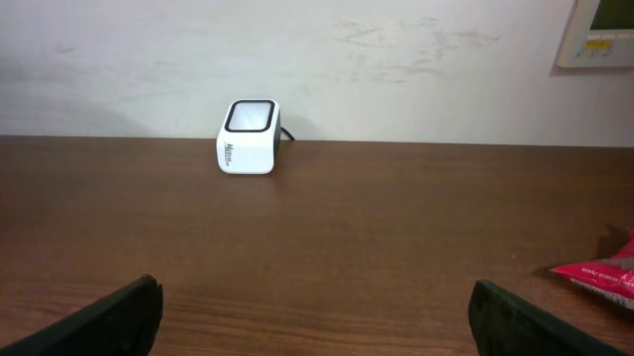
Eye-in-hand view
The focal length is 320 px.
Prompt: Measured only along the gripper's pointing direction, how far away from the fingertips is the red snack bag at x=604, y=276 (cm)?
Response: 14.3 cm forward.

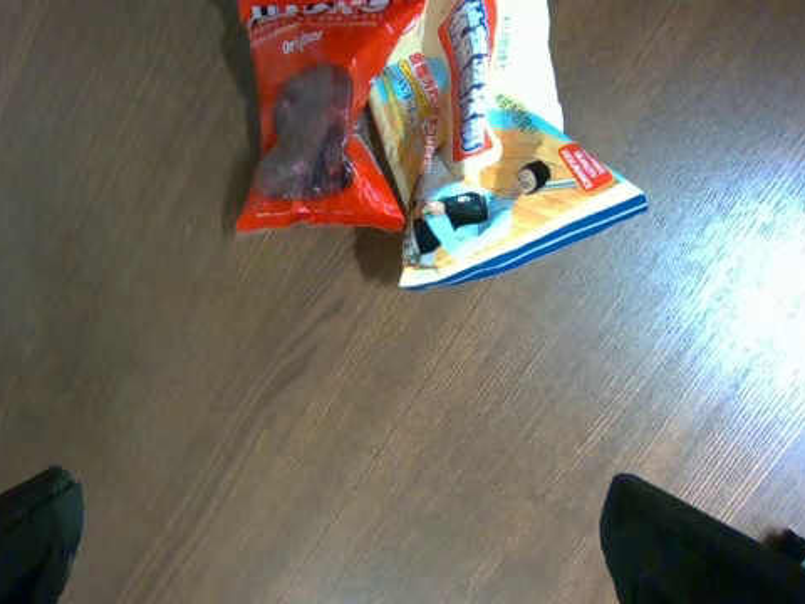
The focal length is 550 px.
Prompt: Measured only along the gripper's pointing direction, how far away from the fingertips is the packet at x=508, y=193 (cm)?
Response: 21.6 cm forward.

